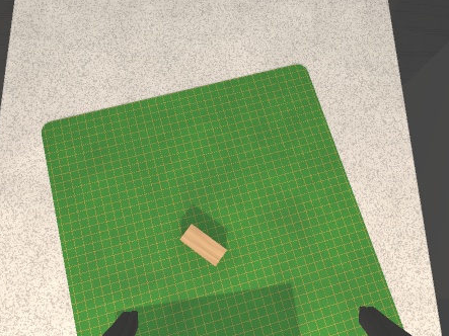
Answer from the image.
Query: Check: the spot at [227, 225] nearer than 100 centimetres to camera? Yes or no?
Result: yes
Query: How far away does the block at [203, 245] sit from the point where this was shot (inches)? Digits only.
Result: 16.3
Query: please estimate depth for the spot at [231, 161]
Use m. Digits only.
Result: 0.465
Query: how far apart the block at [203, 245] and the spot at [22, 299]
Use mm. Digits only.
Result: 212
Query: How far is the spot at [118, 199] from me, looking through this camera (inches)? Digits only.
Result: 17.5
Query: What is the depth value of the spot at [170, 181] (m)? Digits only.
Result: 0.454
